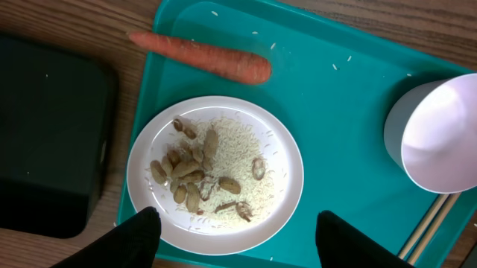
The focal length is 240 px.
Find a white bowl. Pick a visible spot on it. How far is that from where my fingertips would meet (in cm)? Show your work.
Where the fingertips would meet: pixel (236, 220), depth ≈ 9.5 cm
White bowl: pixel (207, 240), depth ≈ 28.8 cm
Ahead = object depth - fingertip depth = 28.8 - 9.5 = 19.3 cm
Right of the fingertips ≈ -3.7 cm
Down from the fingertips ≈ 9.3 cm
Total distance = √(ahead² + right² + down²) = √(19.3² + (-3.7)² + 9.3²) = 21.7 cm
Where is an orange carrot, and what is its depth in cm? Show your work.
Location: (239, 65)
Edge pixels: (129, 38), (270, 73)
Size in pixels = √((270 - 129)² + (73 - 38)²) = 145 px
Physical size ≈ 12.8 cm
Distance from the camera = focal length · physical size / size in pixels = 240 · 12.8 / 145 = 21.2 cm
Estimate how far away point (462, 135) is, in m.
0.27
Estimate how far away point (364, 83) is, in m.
0.26
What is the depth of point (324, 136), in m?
0.27
